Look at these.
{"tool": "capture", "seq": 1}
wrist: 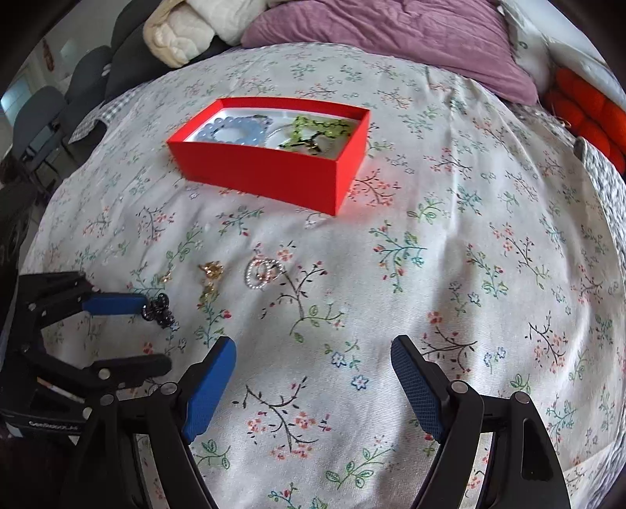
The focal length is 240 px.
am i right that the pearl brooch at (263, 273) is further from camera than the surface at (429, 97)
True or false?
false
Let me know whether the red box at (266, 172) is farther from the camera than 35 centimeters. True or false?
false
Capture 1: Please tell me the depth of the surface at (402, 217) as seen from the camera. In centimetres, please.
18.3 centimeters
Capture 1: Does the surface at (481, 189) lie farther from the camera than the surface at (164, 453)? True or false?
true
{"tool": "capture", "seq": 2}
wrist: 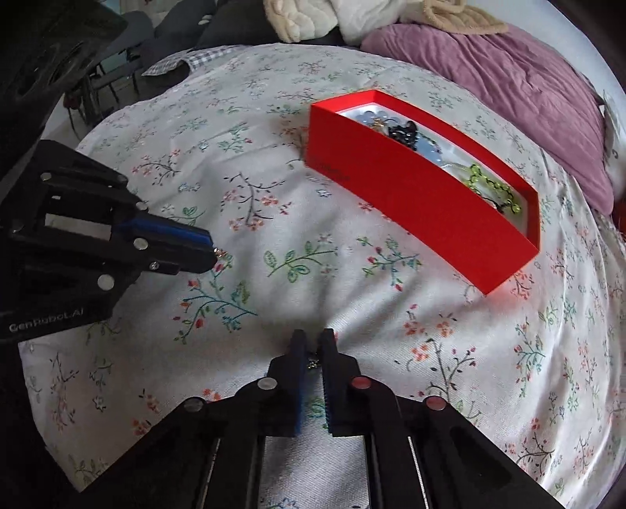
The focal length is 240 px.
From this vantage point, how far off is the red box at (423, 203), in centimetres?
13.6 centimeters
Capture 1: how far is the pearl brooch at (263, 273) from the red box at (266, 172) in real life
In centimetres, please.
8.0 centimeters
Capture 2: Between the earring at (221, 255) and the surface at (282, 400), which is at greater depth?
the earring at (221, 255)
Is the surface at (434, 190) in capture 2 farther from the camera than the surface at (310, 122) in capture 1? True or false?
false
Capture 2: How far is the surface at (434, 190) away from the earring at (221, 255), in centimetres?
13.2 centimeters
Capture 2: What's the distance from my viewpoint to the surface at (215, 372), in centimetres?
10.3 centimeters
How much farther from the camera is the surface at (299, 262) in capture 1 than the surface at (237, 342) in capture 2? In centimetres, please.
5.8 centimeters
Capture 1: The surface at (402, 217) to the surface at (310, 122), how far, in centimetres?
12.1 centimeters
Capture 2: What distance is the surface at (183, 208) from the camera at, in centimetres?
15.1 centimeters
